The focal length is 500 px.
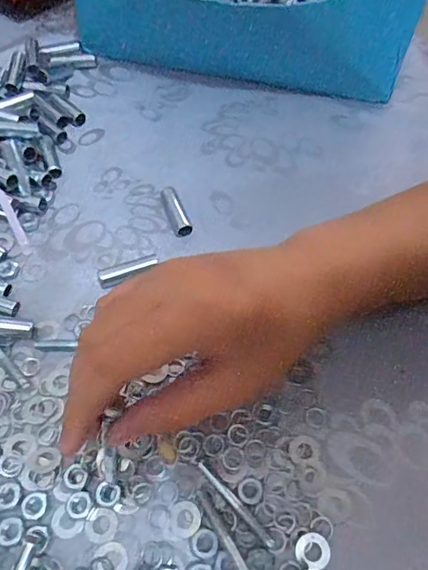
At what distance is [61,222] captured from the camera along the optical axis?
0.353 m

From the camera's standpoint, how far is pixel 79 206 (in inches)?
14.19

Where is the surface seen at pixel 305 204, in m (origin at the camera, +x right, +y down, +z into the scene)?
(0.066, -0.058, 0.358)

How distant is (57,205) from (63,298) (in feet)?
0.263

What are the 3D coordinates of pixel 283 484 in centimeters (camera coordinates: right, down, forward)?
(3.5, 10.2, 25.3)

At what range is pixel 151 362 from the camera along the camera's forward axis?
182 mm

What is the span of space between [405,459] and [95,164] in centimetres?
29.4

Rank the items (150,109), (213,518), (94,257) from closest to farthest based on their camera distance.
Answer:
(213,518) < (94,257) < (150,109)

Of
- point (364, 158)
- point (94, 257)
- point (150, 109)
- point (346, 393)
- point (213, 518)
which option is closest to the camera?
point (213, 518)

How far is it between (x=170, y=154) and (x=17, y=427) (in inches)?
8.85

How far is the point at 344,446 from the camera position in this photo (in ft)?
0.864

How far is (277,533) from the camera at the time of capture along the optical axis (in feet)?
0.785

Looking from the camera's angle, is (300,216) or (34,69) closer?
(300,216)

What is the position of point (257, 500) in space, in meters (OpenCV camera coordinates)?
(0.022, 0.107, 0.247)

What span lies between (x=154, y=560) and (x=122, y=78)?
0.378 metres

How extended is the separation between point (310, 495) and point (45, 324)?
0.598 feet

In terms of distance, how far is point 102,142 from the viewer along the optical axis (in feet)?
1.299

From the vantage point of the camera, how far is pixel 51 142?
387 millimetres

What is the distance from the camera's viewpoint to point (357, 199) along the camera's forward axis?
359mm

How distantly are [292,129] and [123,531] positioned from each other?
0.308 m

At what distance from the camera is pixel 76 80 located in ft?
1.434

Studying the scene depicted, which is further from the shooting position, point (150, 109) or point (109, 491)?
point (150, 109)
